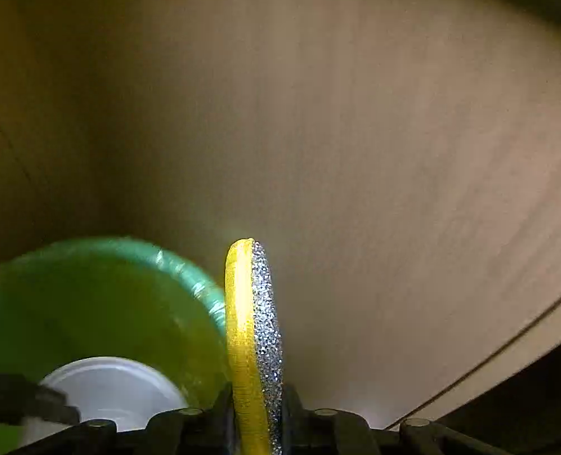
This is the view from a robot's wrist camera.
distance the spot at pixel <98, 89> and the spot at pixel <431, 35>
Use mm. About 234 mm, straight-line.
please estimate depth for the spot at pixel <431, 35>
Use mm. I'd say 136 mm.
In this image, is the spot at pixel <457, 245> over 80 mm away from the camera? Yep
